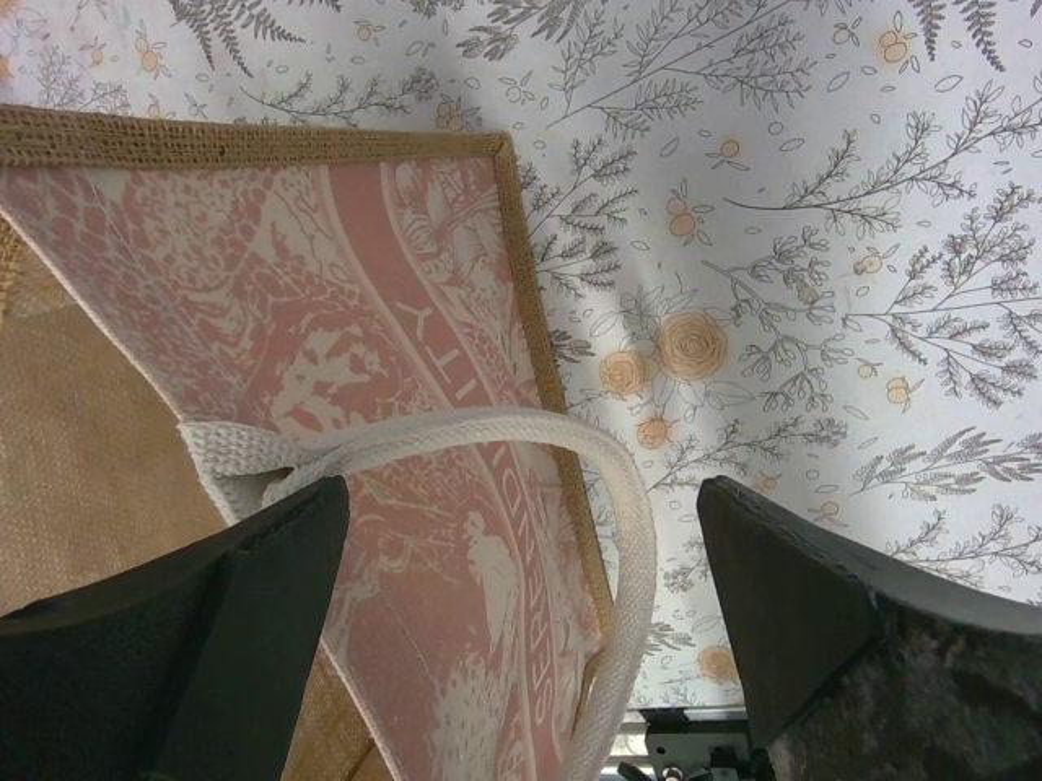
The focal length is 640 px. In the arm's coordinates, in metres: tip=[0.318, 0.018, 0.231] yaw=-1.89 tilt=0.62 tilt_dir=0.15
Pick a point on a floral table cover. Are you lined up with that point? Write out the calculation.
Floral table cover: at (787, 212)
Where the gripper would land if it went straight down: (655, 305)
Offset right in the picture ≈ 0.062 m
Offset up in the picture ≈ 0.051 m
Picture right, in the arm's axes = (cos(yaw), sin(yaw)) = (cos(-1.89), sin(-1.89)) = (-0.314, -0.949)
Picture up, in the arm's axes = (-sin(yaw), cos(yaw)) = (0.949, -0.314)
Move = offset right × picture right + offset up × picture up = 0.062 × (-0.314, -0.949) + 0.051 × (0.949, -0.314) = (0.029, -0.075) m
Goal = tip + move = (0.318, 0.018) + (0.029, -0.075) = (0.347, -0.057) m
Distance to move = √(0.029² + (-0.075)²) = 0.080 m
Lined up (within 0.02 m)? 0.080 ≥ 0.02, so no
